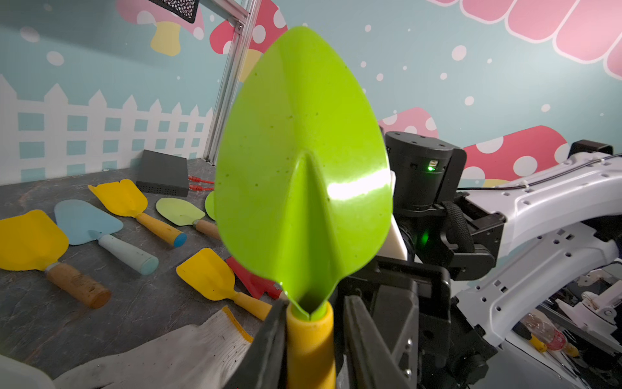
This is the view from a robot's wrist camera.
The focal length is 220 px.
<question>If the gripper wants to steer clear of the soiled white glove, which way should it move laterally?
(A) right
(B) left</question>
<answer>A</answer>
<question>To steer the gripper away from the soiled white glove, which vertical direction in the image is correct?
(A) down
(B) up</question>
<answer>B</answer>
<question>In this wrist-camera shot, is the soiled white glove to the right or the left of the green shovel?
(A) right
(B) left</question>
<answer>B</answer>
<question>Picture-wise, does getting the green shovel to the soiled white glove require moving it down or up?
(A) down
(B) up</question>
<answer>A</answer>
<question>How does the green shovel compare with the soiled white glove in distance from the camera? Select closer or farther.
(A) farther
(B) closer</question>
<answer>B</answer>
